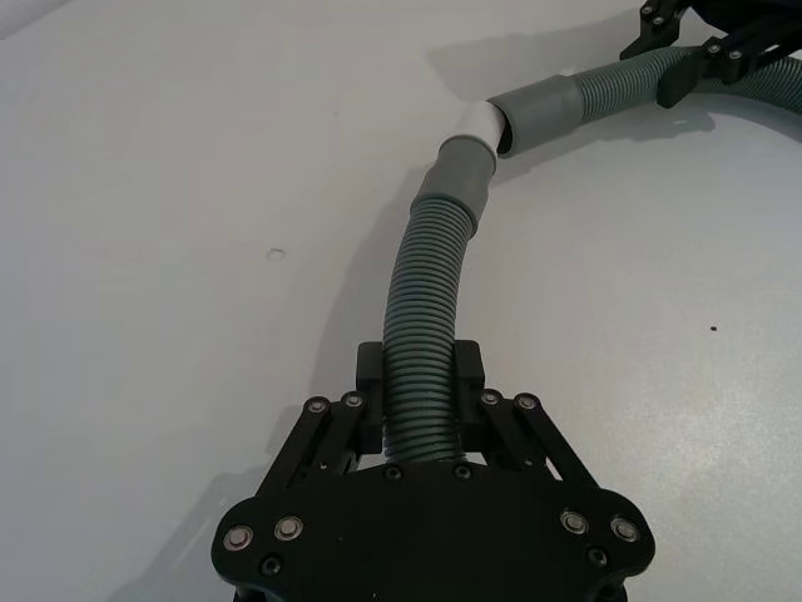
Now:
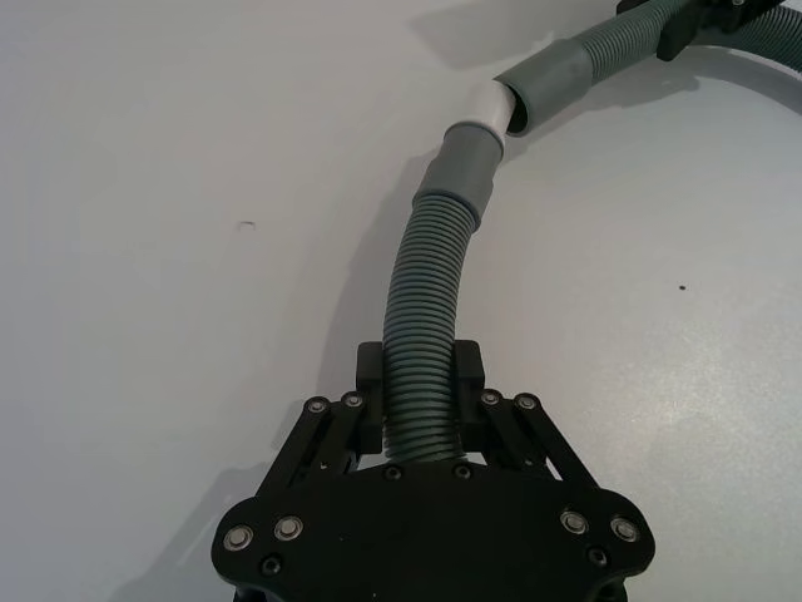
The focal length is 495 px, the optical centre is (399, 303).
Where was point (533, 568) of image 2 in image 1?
on the gripper
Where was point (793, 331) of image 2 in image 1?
out of view
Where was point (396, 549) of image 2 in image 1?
on the gripper
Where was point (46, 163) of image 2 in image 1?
[85, 187]
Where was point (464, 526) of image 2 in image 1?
on the gripper
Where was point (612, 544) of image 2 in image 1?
on the gripper
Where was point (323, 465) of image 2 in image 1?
on the gripper
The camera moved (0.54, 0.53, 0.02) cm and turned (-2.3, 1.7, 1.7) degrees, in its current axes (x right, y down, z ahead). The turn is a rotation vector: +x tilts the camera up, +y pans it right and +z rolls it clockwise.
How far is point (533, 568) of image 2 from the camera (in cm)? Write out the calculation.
In image 1: it moves with the camera, so can't triangulate
Depth by eye ≈ 8.9 cm
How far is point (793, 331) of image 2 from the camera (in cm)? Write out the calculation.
In image 1: out of view, so can't triangulate
Depth by eye ≈ 19.6 cm
